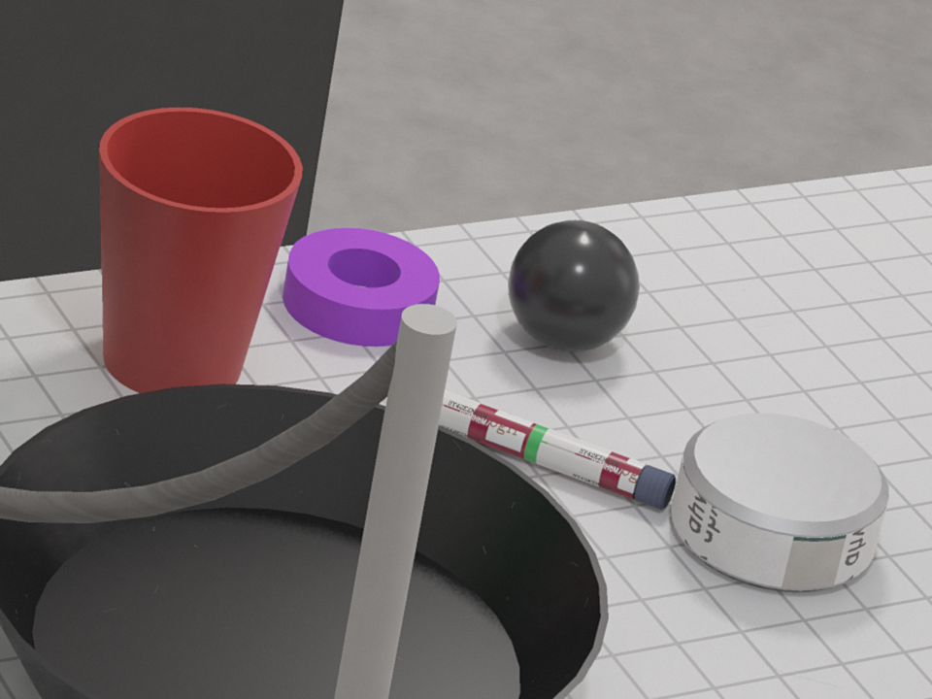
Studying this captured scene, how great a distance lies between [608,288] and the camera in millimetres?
1748

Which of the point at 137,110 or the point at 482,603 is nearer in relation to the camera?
the point at 482,603

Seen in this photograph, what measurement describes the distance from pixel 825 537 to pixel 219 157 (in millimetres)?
299

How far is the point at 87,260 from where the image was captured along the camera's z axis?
2.80 metres

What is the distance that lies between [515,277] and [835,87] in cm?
205.4

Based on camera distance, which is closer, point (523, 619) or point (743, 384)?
point (523, 619)

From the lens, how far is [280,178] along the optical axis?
5.558ft

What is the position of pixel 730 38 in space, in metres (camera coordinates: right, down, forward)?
(0.246, -0.289, 3.829)

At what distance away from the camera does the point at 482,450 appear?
162.2cm

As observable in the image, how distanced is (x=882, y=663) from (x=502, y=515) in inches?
6.35

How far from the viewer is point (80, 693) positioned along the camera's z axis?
1.45 metres

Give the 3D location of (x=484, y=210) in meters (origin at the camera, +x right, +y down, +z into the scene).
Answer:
(0.016, -0.118, 3.490)

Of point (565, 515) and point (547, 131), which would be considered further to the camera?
point (547, 131)

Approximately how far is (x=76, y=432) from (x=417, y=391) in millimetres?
370

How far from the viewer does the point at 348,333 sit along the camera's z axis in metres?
1.75

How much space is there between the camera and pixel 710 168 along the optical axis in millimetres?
3613

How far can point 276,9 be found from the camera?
9.000 feet

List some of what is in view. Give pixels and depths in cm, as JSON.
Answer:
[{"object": "marker", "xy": [557, 450], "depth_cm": 169.1}]
